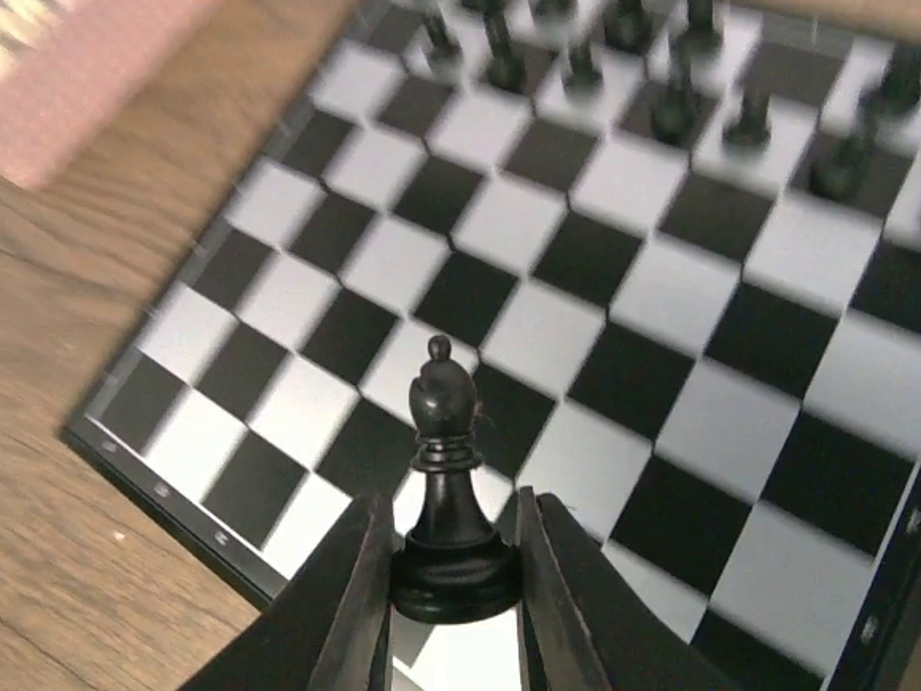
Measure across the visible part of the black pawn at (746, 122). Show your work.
True span ≈ 1.9 cm
Opposite edges: (746, 91), (746, 148)
Span in pixels = 148 − 91 = 57 px
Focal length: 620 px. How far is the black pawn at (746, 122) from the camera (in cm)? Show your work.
Distance from the camera = focal length × true span / span in pixels = 620 × 1.9 / 57 = 20.7 cm
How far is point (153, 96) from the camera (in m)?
0.325
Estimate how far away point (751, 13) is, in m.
0.233
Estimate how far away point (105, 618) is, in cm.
23.4
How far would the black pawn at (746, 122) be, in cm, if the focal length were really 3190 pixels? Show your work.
Distance from the camera = focal length × true span / span in pixels = 3190 × 1.9 / 57 = 106.3 cm
